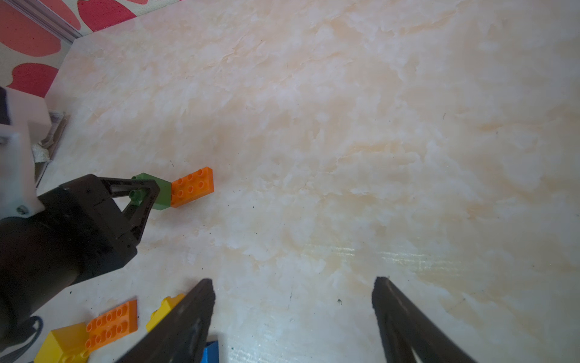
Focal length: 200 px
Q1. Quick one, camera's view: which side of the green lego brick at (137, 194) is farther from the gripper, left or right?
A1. Left.

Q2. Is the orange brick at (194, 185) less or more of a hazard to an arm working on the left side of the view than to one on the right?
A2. More.

